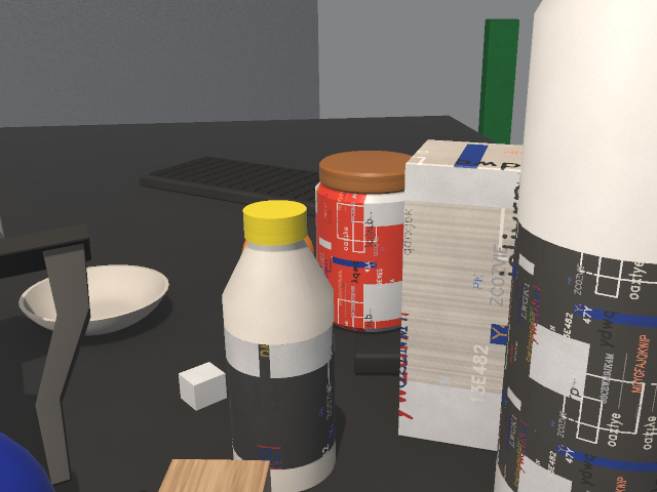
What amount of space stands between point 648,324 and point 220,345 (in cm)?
33.2

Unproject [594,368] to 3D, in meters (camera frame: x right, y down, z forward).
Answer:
(0.096, 0.044, 0.248)

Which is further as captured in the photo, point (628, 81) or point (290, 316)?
point (290, 316)

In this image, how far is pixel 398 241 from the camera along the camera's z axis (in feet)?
1.622

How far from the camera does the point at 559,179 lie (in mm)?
239

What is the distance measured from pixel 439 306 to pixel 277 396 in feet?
0.315

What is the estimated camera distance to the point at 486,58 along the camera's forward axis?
2.523 metres

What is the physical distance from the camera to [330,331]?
0.343 m

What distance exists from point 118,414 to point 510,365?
0.251 metres

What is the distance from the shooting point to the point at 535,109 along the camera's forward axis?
0.248 metres

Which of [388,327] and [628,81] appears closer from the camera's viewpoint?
[628,81]

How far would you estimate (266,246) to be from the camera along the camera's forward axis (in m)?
0.326

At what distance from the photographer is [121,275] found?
0.585 metres

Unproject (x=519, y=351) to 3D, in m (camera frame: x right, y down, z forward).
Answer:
(0.076, 0.042, 0.276)

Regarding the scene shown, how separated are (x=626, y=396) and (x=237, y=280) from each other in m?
0.177

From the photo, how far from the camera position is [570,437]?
262 millimetres

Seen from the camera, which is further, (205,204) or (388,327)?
(205,204)
